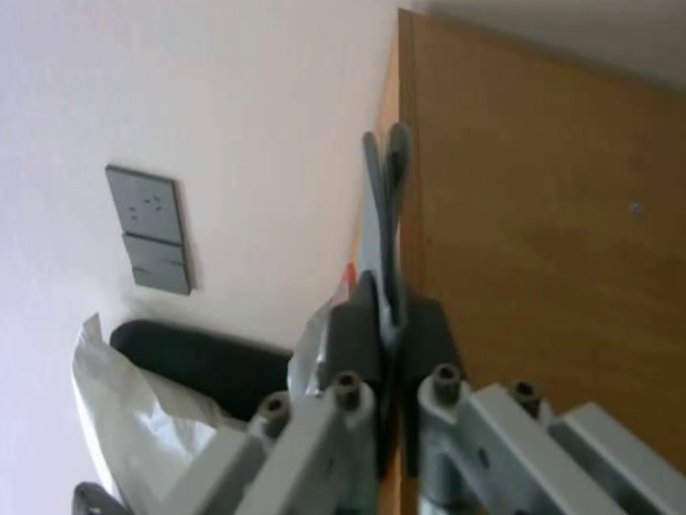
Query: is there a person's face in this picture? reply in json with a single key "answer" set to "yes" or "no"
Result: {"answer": "no"}
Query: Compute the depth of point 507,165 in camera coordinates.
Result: 0.227 metres
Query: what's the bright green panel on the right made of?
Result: it's brown, not green, and looks like wood
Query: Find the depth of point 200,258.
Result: 0.557 metres
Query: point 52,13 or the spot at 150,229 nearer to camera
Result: point 52,13
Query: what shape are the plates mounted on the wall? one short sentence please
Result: they're rectangular.
